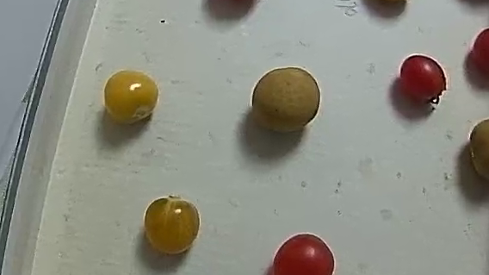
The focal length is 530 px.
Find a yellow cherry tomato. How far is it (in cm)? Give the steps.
Pixel: (173, 220)
Endpoints: (171, 196), (171, 253)
Size in the image = 253 - 196 = 57 px
Physical size ≈ 2.3 cm
Distance = focal length × physical size / size in the image = 530 × 2.3 / 57 = 21.4 cm
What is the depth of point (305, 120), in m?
0.207
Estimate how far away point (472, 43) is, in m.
0.234
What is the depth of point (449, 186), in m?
0.220
